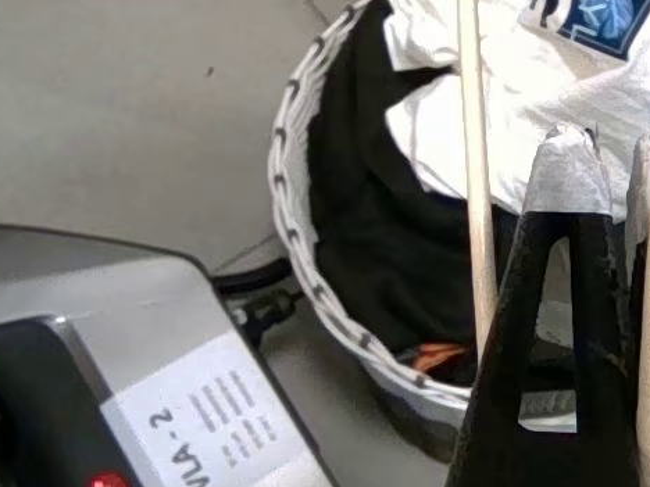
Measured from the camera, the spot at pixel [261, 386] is 63.3 centimetres away.
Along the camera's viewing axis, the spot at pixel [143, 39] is 101.7 centimetres out.
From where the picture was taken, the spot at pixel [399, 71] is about 63.8 centimetres away.
